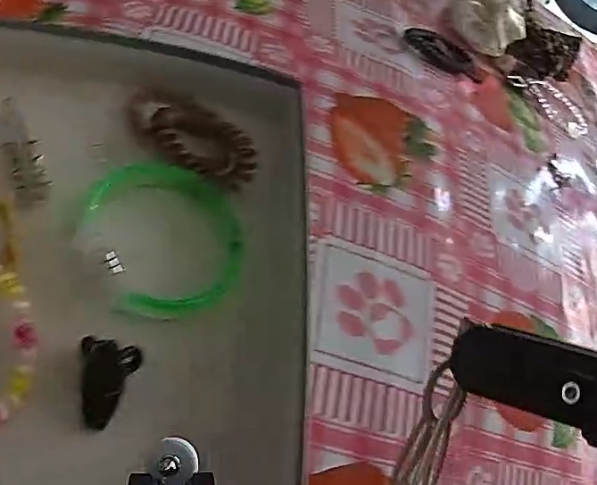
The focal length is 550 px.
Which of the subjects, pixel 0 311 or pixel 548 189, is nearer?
pixel 0 311

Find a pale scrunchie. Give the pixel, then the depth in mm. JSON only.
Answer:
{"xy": [485, 11], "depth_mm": 478}

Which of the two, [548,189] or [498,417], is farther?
[548,189]

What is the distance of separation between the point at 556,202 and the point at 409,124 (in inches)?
5.82

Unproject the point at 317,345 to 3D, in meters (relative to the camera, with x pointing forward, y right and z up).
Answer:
(0.267, 0.010, -0.050)

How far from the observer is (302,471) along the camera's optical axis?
19.8cm

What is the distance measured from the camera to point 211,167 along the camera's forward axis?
277mm

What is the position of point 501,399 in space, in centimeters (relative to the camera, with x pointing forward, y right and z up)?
(14.3, 5.9, -4.1)

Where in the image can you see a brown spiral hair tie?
[193,140]

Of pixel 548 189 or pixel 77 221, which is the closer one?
pixel 77 221

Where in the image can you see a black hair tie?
(441, 51)

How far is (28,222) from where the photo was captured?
0.230 m

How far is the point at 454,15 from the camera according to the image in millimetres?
479

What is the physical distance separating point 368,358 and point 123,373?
127 mm

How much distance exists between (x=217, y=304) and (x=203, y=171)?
69mm

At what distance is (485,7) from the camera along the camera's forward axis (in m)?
0.481

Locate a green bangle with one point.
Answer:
(169, 238)

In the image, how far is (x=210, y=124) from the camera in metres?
0.291

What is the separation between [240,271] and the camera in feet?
0.858

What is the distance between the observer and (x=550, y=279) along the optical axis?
37.2 centimetres

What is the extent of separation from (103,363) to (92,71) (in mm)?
169
